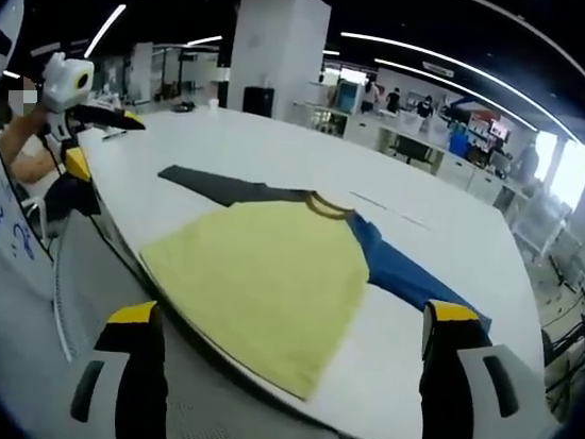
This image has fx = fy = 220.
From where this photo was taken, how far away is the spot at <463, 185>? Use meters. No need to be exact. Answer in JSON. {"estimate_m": 1.88}
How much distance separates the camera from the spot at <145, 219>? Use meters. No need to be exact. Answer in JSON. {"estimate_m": 0.43}
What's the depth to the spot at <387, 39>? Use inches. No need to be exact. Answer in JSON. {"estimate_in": 138}
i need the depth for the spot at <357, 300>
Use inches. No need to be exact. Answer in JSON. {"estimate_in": 14}
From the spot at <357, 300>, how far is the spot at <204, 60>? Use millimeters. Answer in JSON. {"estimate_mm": 7428}
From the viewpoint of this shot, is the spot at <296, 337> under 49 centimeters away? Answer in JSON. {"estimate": true}
